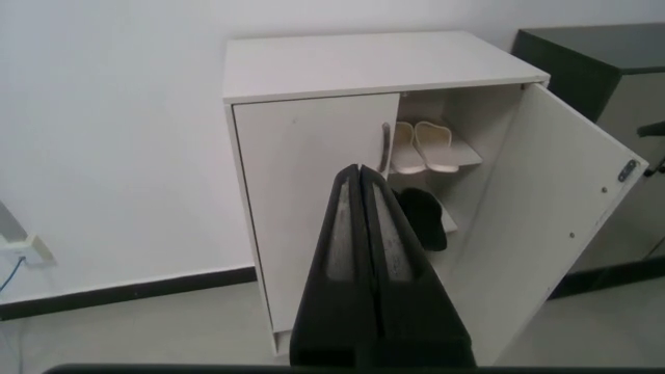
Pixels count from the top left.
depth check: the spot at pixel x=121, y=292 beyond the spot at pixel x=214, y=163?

Yes.

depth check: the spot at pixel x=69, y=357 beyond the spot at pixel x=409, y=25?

Yes.

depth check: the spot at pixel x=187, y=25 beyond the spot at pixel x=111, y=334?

No.

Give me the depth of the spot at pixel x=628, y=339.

About 44.9 in.

